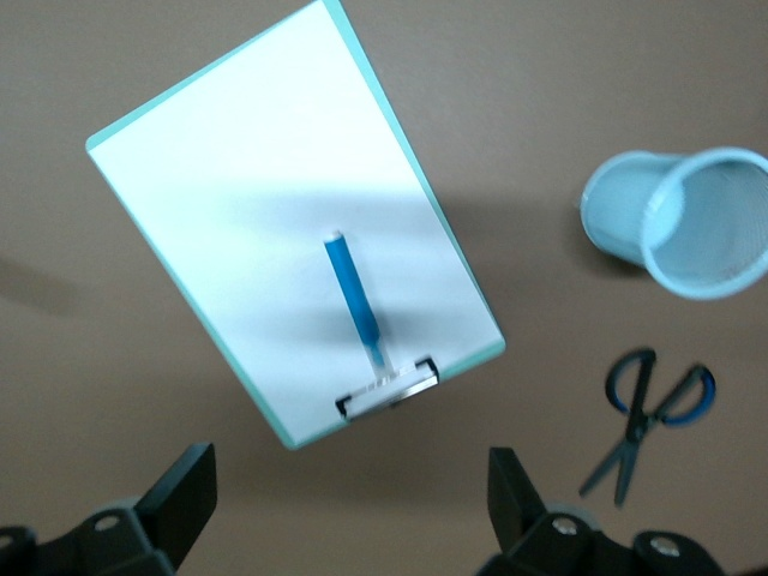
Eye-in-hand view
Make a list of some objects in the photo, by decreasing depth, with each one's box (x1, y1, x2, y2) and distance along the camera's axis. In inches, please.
1. blue scissors: [580, 348, 715, 506]; 16.7 in
2. blue pen: [325, 232, 391, 378]; 14.4 in
3. teal clipboard: [86, 0, 505, 449]; 14.3 in
4. blue mesh cup: [581, 148, 768, 300]; 13.5 in

